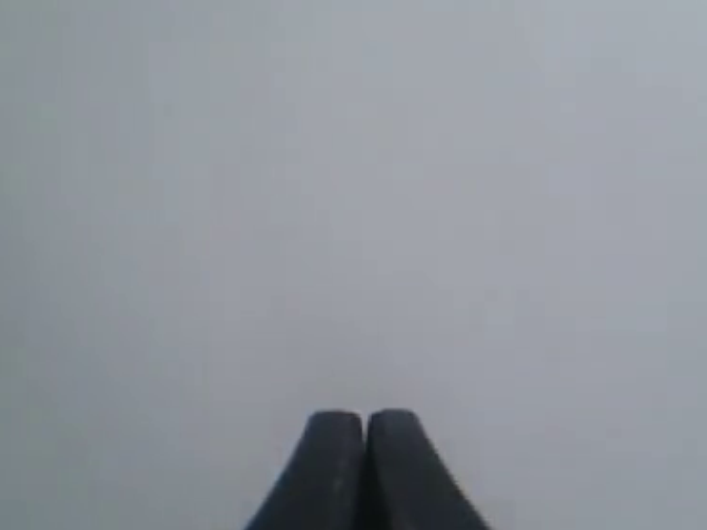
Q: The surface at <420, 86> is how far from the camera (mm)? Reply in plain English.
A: Looking through the camera, the surface at <420, 86> is about 355mm away.
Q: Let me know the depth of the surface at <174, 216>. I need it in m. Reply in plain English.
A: In camera coordinates, the surface at <174, 216> has a depth of 0.362m.
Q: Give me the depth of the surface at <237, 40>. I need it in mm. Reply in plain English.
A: Measured from the camera, the surface at <237, 40> is 354mm away.
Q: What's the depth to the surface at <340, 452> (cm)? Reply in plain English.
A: Seen from the camera, the surface at <340, 452> lies at a depth of 10.3cm.
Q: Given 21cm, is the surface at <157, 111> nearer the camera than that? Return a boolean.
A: False
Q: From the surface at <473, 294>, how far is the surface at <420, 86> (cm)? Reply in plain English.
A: The Euclidean distance from the surface at <473, 294> to the surface at <420, 86> measures 8.2cm.
